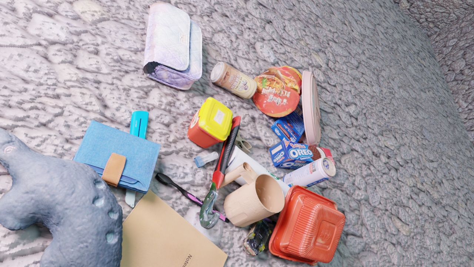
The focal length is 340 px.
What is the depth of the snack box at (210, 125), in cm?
74.9
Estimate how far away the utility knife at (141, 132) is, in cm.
63.8
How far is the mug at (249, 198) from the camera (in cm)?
71.0
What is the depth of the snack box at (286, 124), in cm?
100.2
